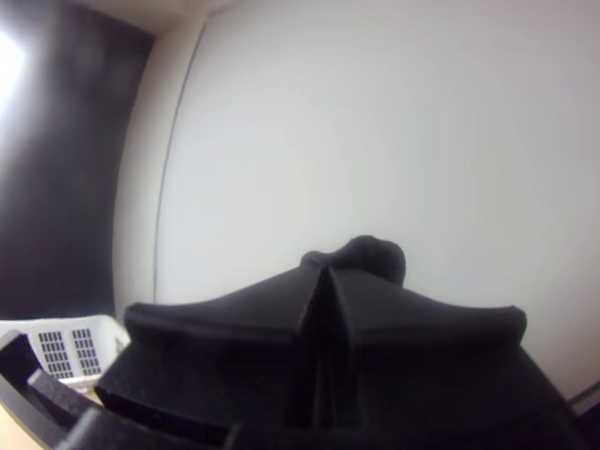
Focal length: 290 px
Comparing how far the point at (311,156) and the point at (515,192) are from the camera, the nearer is the point at (515,192).
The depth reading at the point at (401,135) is four hundred ninety millimetres.
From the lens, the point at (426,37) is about four hundred fifty millimetres away.
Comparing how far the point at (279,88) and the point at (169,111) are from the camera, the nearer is the point at (279,88).
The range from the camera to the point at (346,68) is five hundred fifty-six millimetres.
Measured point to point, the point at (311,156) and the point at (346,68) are two hundred thirteen millimetres apart.
